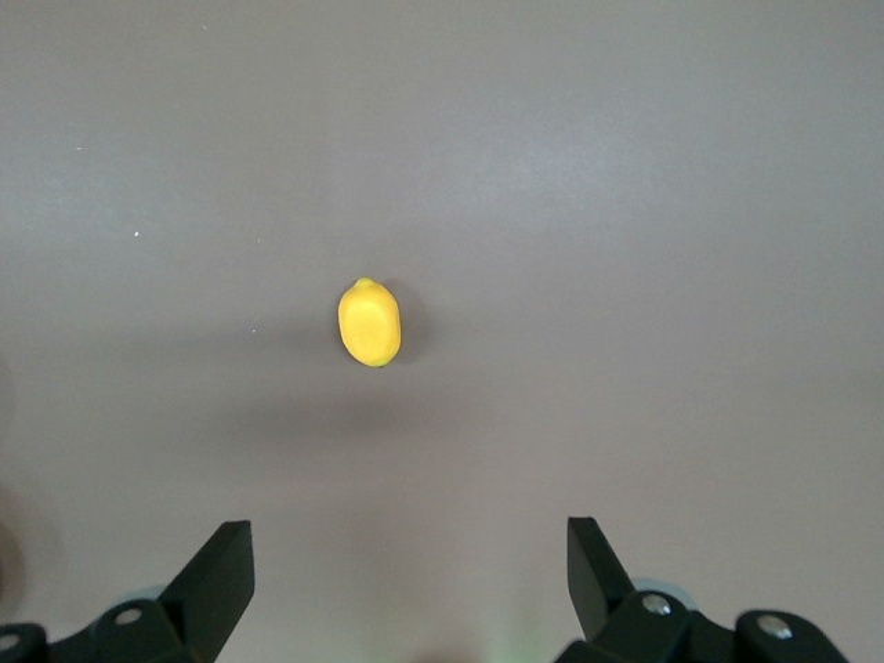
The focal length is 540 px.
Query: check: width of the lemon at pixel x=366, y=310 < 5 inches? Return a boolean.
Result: True
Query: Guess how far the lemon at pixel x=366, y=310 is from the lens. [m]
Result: About 0.521 meters.
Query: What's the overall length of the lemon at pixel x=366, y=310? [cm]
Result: About 8.7 centimeters.
